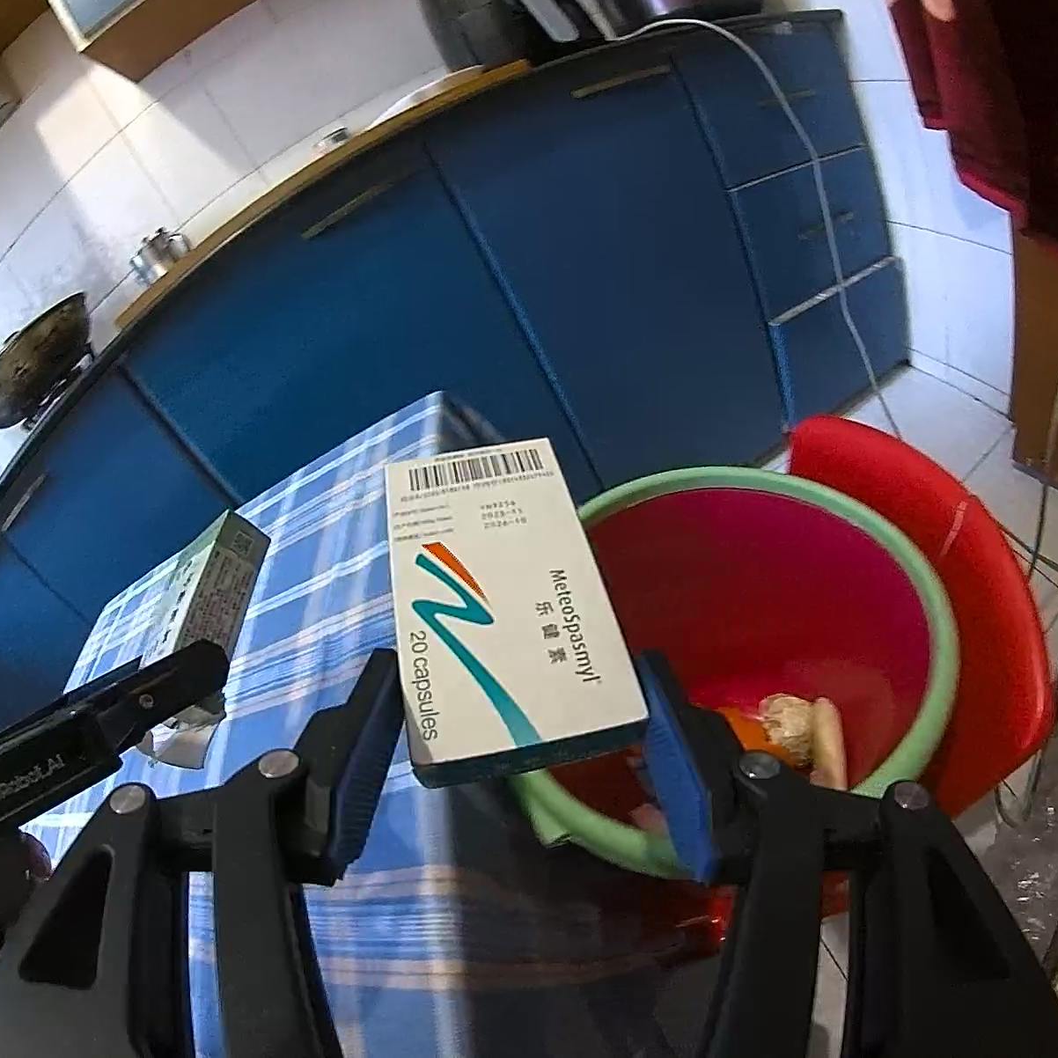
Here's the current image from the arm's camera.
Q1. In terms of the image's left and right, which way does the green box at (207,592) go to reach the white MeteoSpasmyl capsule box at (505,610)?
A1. right

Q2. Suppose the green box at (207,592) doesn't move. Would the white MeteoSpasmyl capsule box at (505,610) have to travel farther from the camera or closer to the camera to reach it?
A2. farther

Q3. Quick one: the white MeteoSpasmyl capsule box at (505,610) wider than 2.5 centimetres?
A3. yes

